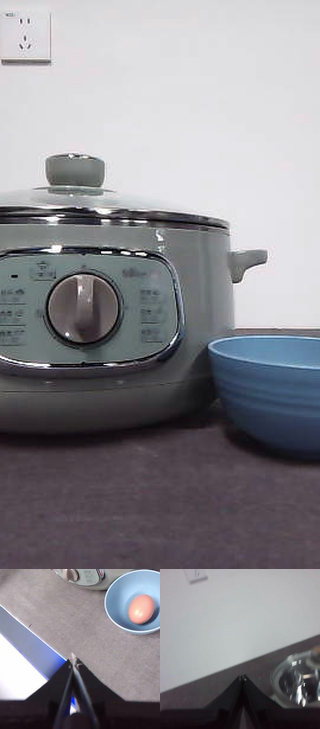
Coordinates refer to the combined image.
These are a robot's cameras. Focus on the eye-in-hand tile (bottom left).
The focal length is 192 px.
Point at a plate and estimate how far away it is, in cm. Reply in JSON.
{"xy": [117, 597], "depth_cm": 37.4}
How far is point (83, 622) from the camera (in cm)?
40.9
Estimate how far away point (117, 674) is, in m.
0.348
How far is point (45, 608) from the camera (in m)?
0.454
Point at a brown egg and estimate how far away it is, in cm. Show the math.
Position in the image: (141, 608)
Edges: (134, 622), (148, 595)
Size in pixels = sqrt((148 - 134)^2 + (622 - 595)^2) = 30 px
True size: about 5.4 cm
Depth = focal length * true size / size in pixels = 192 * 5.4 / 30 = 34.6 cm
